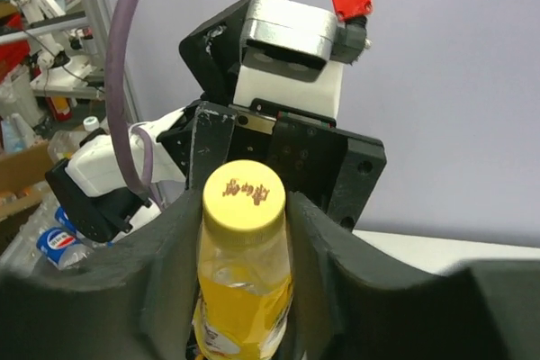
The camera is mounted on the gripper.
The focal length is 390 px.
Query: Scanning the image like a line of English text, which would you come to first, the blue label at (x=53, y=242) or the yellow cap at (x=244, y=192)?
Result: the blue label
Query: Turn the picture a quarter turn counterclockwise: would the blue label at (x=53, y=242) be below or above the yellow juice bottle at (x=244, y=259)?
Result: below
